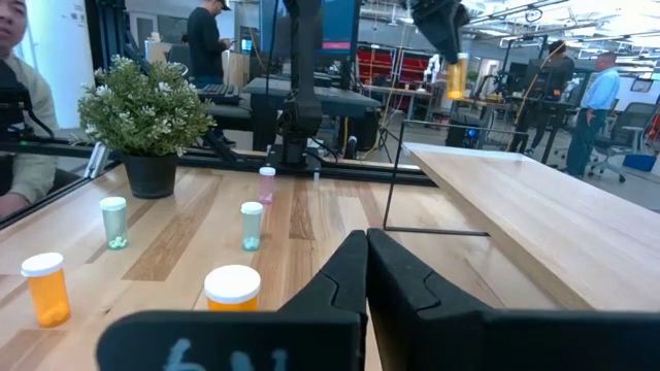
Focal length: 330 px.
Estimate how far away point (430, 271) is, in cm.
7.5
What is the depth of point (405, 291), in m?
0.065
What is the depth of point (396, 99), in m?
4.173
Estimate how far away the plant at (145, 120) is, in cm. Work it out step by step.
True size: about 14.1 cm
Opposite edges: (141, 155), (153, 64)
Size in the image = sqrt((153 - 141)^2 + (155 - 64)^2) = 92 px
Distance = focal length * true size / size in the image = 330 * 14.1 / 92 = 50.6 cm
